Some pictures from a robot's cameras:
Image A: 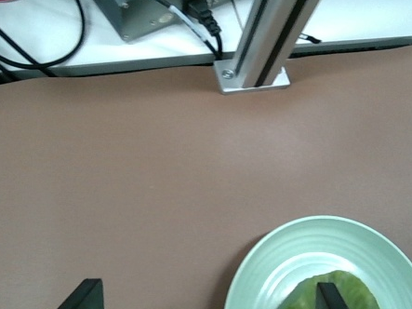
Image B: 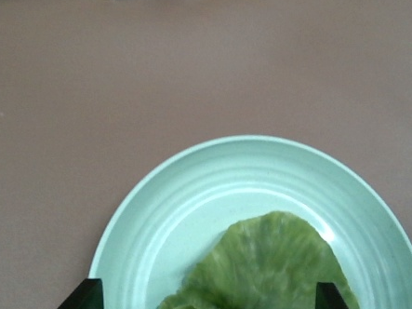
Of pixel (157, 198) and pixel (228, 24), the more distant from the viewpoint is pixel (228, 24).
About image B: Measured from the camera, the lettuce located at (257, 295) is 20.5cm away.
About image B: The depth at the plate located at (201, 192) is 23.0cm.
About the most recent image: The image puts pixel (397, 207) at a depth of 26.0cm.
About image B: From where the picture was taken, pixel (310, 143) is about 27.1cm away.
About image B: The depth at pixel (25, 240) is 21.0cm.
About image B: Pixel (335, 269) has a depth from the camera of 22.5cm.
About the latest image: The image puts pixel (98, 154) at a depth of 24.0cm.
